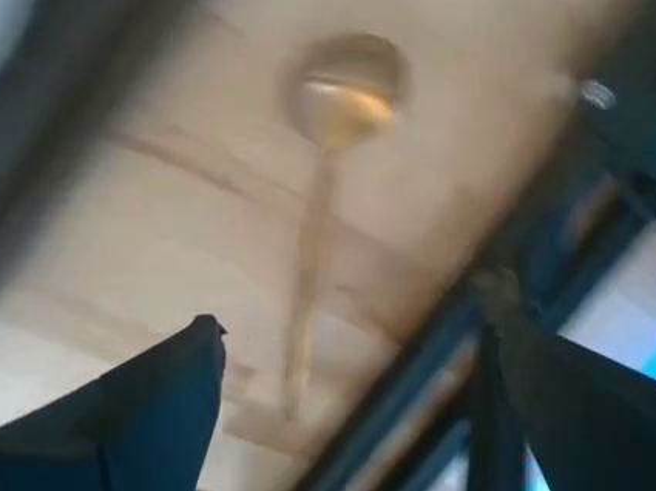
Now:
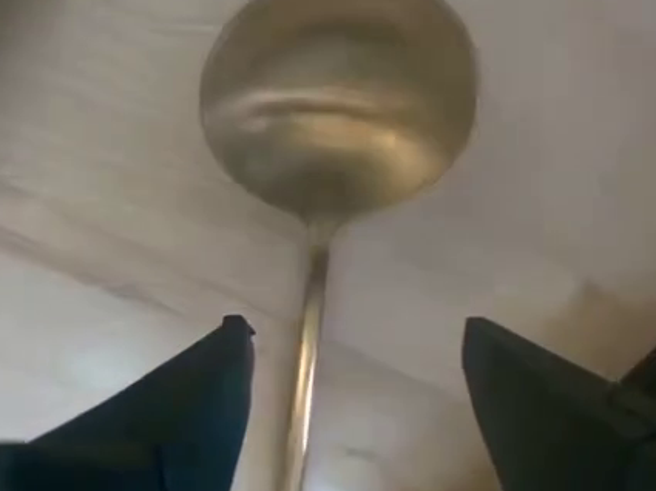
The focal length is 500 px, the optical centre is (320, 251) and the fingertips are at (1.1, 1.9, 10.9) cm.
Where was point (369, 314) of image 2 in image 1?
[354, 201]
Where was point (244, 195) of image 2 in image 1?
[292, 133]
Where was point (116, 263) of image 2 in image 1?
[225, 170]
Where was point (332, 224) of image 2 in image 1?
[336, 150]
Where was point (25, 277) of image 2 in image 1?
[177, 179]
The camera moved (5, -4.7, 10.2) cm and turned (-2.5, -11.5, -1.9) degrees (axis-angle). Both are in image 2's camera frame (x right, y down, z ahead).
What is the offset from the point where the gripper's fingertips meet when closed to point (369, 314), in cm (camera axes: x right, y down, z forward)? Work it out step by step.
In image 1: (354, 201)
Lens distortion: small
Corrected for the turn = (354, 201) rotated by (2.5, 11.5, 1.9) degrees = (460, 180)
Disparity in y = 180 − 314 = -134 px
Pixels from centre = 180 − 251 = -71 px
Depth = (focal length × move down − pixels from centre × move ahead) ÷ disparity = (500 × (-4.7) − (-71) × 10.2) ÷ (-134) = (-2350 − (-724.2)) ÷ (-134) = -1625.8 ÷ (-134) = 12.1 cm
Right of the camera = (x − centre x) × depth ÷ focal length = (369 − 320) × 12.1 ÷ 500 = 1.2 cm
Down from the camera = (y − centre y) × depth ÷ focal length = (314 − 251) × 12.1 ÷ 500 = 1.5 cm
Offset = (right, down, depth) − fingertips = (1.2, 1.5, 12.1) − (1.1, 1.9, 10.9) = (0.1, -0.4, 1.2) cm
Between the fingers? maybe
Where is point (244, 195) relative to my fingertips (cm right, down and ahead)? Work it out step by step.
In image 1: (292, 133)
Lens distortion: small
Corrected for the turn = (292, 133) rotated by (2.5, 11.5, 1.9) degrees = (398, 109)
Disparity in x = 398 − 244 = 154 px
Pixels from centre = 398 − 320 = 78 px
Depth = (focal length × move right − pixels from centre × move ahead) ÷ disparity = (500 × 5 − 78 × 10.2) ÷ 154 = (2500 − 795.6) ÷ 154 = 1704.4 ÷ 154 = 11.1 cm
Right of the camera = (x − centre x) × depth ÷ focal length = (244 − 320) × 11.1 ÷ 500 = -1.7 cm
Down from the camera = (y − centre y) × depth ÷ focal length = (195 − 251) × 11.1 ÷ 500 = -1.2 cm
Offset = (right, down, depth) − fingertips = (-1.7, -1.2, 11.1) − (1.1, 1.9, 10.9) = (-2.8, -3.1, 0.2) cm
Between the fingers? no
